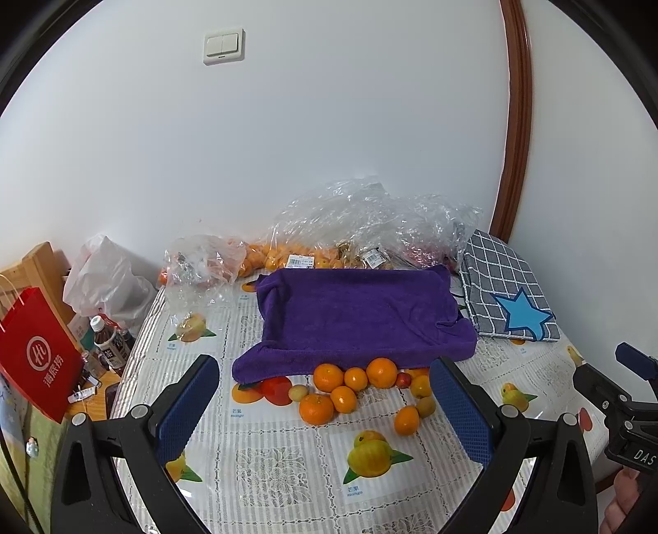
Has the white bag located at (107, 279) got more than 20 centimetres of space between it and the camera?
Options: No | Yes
Yes
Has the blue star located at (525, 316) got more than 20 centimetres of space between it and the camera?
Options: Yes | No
Yes
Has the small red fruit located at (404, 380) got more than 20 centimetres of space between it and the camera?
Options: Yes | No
Yes
